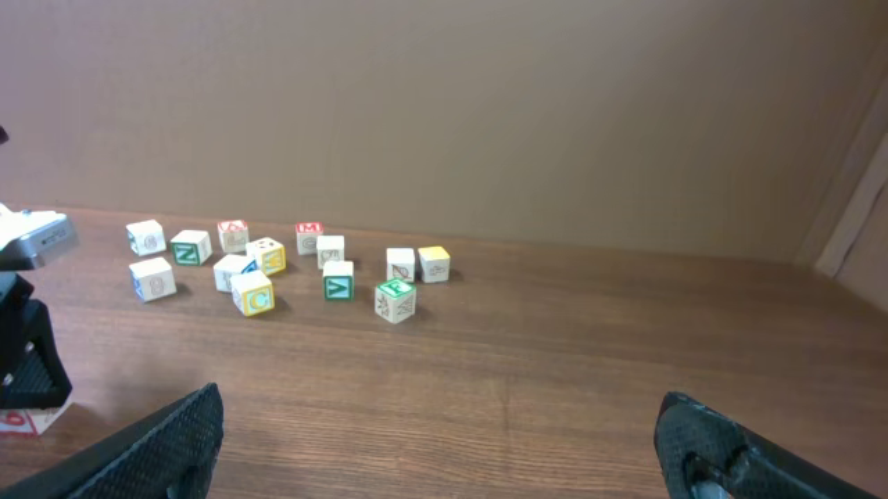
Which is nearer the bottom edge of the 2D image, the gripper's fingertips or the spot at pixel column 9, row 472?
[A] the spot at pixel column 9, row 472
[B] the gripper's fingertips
A
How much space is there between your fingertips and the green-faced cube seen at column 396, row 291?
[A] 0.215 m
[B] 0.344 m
B
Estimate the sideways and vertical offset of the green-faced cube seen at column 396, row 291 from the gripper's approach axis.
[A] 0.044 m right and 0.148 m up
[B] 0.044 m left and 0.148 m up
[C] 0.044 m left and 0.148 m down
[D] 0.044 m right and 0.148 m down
C
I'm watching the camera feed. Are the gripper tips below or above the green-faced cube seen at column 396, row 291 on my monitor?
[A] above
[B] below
B
